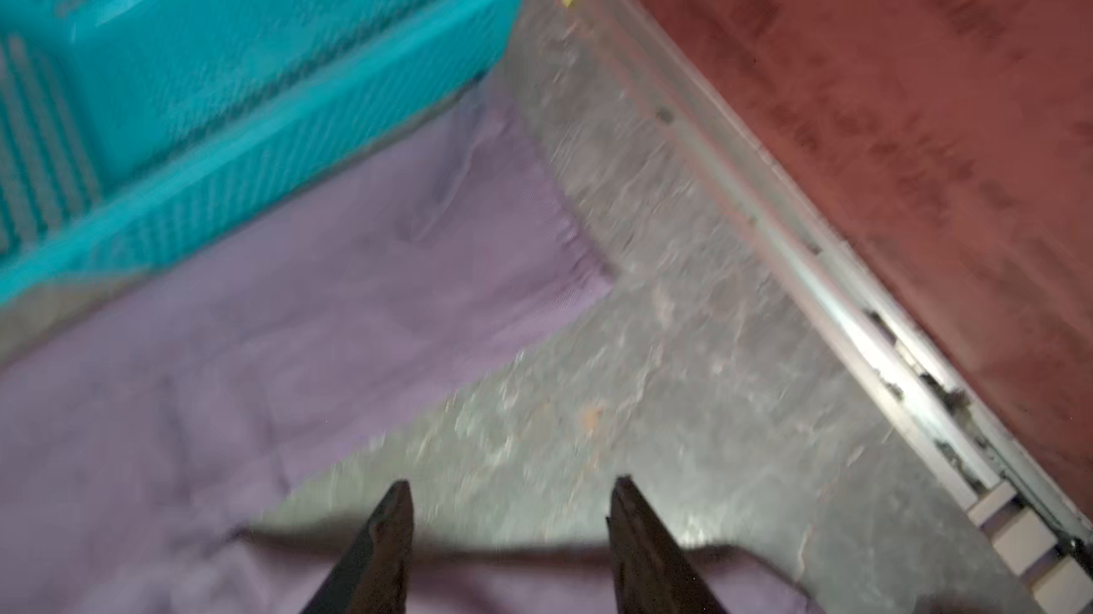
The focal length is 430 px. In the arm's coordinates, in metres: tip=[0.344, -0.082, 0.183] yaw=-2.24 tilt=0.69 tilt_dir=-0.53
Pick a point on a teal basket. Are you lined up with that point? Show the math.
Teal basket: at (161, 52)
Spot straight below the gripper: (534, 417)
Error right in the image ≈ -0.270 m
Error up in the image ≈ 0.242 m
Image right, in the arm's axes = (cos(yaw), sin(yaw)) = (cos(-2.24), sin(-2.24)) = (-0.620, -0.784)
Image up, in the arm's axes = (-sin(yaw), cos(yaw)) = (0.784, -0.620)
Move = error right · image right + error up · image up = -0.270 · (-0.620, -0.784) + 0.242 · (0.784, -0.620) = (0.357, 0.062) m
New position = tip + move = (0.344, -0.082) + (0.357, 0.062) = (0.701, -0.020) m
Distance to move = √(0.357² + 0.062²) = 0.362 m
Lined up (within 0.02 m)? 0.362 ≥ 0.02, so no
